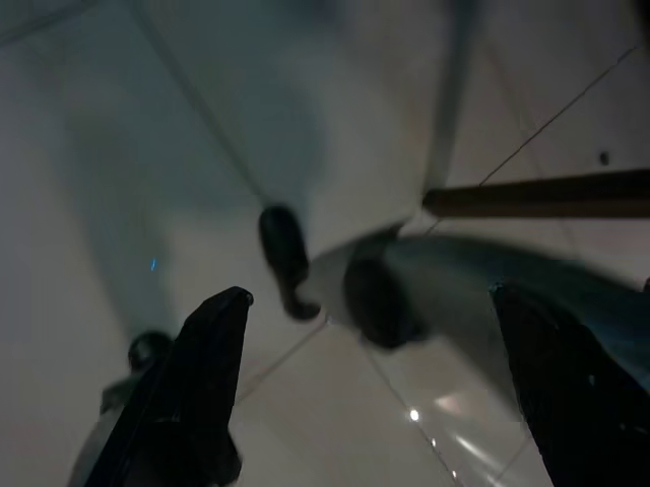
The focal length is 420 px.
point (257, 283) depth from viewpoint (meters):
0.63
est. distance point (219, 363) to point (257, 283) (meters):
0.55
measured depth of point (270, 206) (meters):
0.64
camera depth of point (219, 363) (meters):
0.09
point-to-point distance point (308, 213)–point (270, 206) (meters):
0.06
point (564, 354) depth (meters):
0.08
